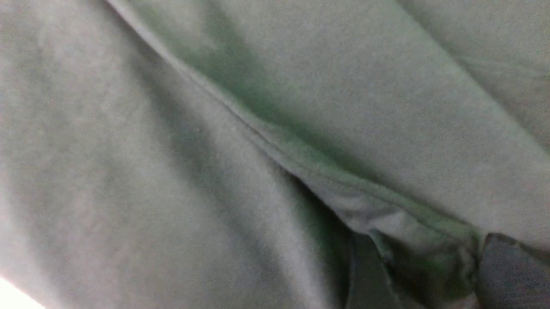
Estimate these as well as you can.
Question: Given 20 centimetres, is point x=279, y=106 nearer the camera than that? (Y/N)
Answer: Y.

